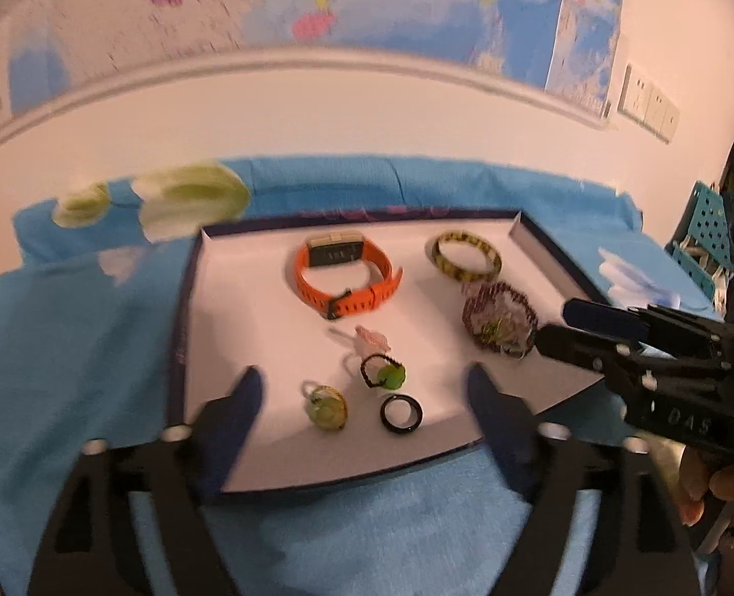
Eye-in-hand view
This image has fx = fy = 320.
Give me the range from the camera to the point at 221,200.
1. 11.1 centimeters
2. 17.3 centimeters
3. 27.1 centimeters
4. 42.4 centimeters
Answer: 3
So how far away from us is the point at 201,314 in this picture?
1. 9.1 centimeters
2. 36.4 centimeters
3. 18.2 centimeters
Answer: 3
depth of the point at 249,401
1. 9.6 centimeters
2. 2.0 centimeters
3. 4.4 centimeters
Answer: 1
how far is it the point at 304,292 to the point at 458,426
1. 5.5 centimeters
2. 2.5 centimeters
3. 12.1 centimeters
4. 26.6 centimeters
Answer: 3
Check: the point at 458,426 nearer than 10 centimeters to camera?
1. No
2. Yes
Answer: 1
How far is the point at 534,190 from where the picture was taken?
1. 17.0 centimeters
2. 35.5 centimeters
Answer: 2
